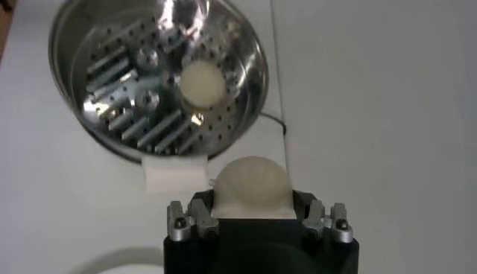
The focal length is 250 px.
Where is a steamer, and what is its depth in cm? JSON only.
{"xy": [66, 83], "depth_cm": 32.6}
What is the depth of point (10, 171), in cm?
42.3
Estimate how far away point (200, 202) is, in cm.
18.6
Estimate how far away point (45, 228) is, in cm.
41.8
